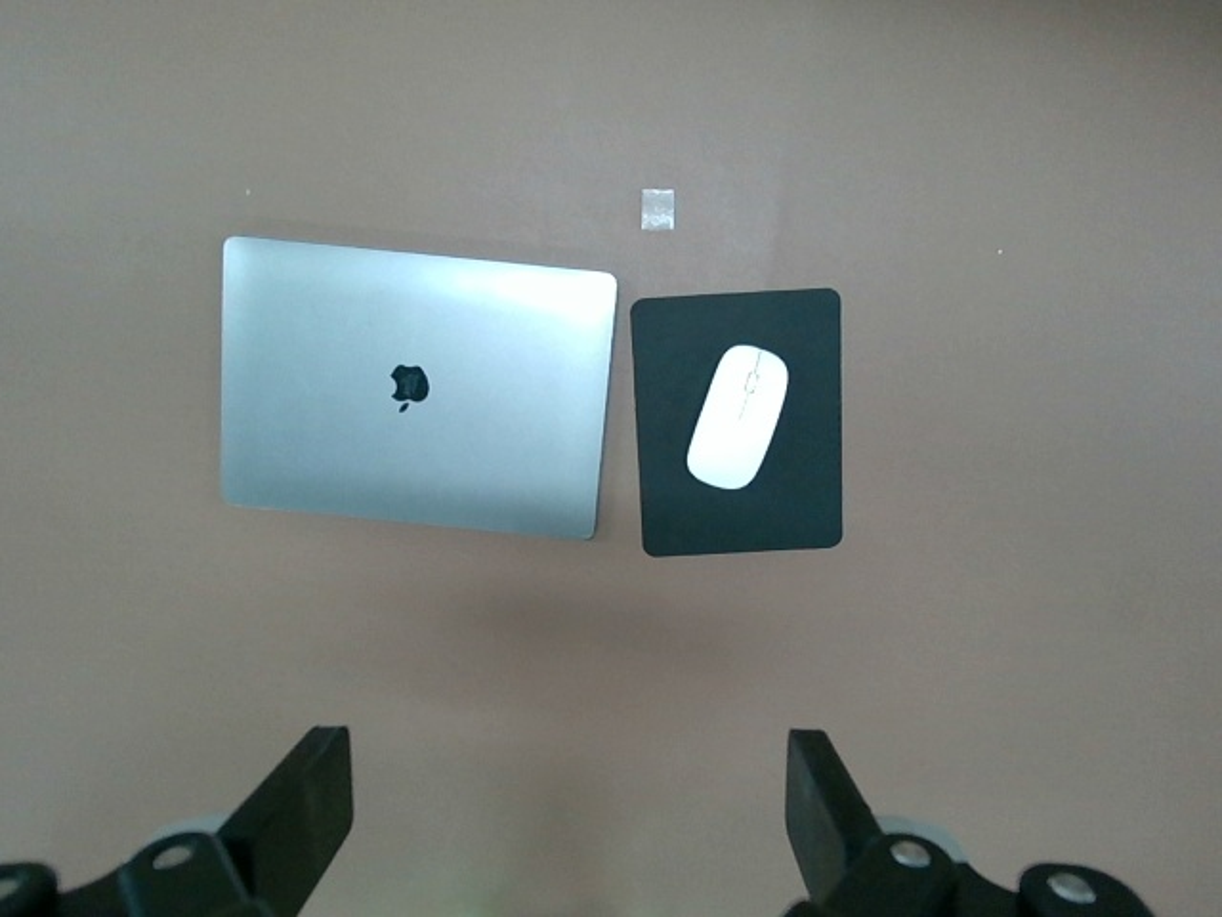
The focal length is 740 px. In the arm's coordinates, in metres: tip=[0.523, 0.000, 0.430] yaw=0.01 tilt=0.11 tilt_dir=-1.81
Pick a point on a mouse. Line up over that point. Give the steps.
Mouse: at (732, 438)
Going straight down, the gripper lands at: (618, 439)
Gap right in the image ≈ 0.090 m
Gap up in the image ≈ -0.001 m
Image right, in the arm's axes = (cos(yaw), sin(yaw)) = (cos(0.01), sin(0.01)) = (1.000, 0.010)
Image up, in the arm's axes = (-sin(yaw), cos(yaw)) = (-0.010, 1.000)
Move = gap right * image right + gap up * image up = 0.090 * (1.000, 0.010) + (-0.001) * (-0.010, 1.000) = (0.090, 0.000) m
Target = tip + move = (0.523, 0.000) + (0.090, 0.000) = (0.613, 0.000) m
Length of the move = sqrt(0.090^2 + 0.000^2) = 0.090 m
Already lined up (within 0.02 m)? 0.090 >= 0.02, so no
